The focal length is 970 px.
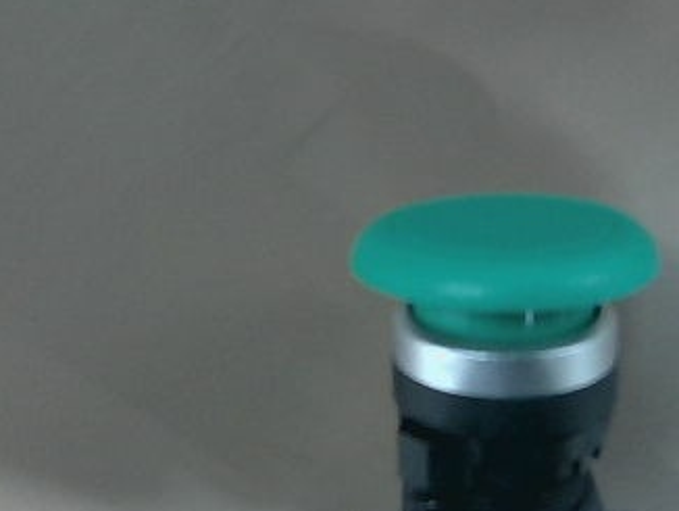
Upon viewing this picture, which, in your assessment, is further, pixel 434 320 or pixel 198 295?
pixel 198 295

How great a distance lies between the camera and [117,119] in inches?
6.77

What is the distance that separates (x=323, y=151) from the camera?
174 mm

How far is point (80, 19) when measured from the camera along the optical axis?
0.17 m

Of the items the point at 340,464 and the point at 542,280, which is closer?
the point at 542,280

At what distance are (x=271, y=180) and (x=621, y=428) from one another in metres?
0.08

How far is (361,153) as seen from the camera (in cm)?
17.4

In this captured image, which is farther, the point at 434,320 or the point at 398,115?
the point at 398,115

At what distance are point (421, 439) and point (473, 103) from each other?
68mm

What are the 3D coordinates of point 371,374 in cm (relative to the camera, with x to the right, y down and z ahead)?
(0.6, 2.2, 18.3)

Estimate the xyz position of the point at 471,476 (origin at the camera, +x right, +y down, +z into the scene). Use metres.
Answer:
(0.017, 0.029, 0.127)

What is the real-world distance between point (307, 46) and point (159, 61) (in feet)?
0.08

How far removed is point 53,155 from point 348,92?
0.05 m

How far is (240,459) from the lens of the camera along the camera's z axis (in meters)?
0.19

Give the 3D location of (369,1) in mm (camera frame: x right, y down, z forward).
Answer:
(5, -44, 168)

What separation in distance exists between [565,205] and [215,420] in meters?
0.08

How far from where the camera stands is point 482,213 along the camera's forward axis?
0.14 metres

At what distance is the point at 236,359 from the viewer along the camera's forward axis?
0.18m

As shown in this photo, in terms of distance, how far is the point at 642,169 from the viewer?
17.7 cm

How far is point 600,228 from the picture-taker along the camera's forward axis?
0.13 m

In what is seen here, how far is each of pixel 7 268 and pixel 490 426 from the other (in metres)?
0.10
